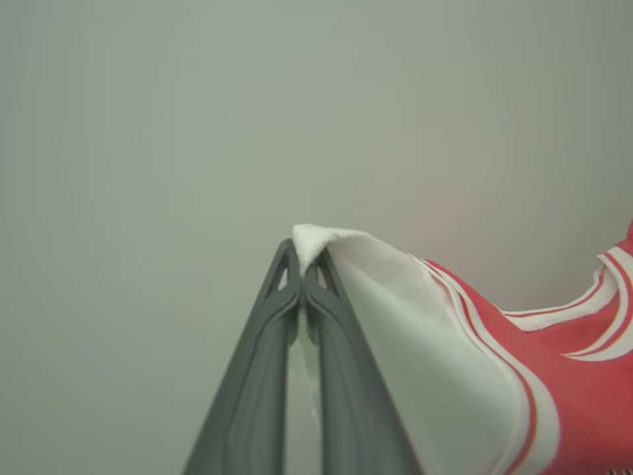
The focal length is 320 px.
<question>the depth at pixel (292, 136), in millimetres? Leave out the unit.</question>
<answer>330</answer>
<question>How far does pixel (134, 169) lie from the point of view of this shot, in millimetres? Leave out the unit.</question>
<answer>310</answer>
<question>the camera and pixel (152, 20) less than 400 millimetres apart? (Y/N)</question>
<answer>Y</answer>
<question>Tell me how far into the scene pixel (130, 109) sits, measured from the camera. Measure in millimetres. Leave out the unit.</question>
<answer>298</answer>
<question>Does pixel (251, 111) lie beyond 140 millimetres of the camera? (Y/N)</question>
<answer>Y</answer>
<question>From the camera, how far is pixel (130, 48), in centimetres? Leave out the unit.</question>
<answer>28.9</answer>
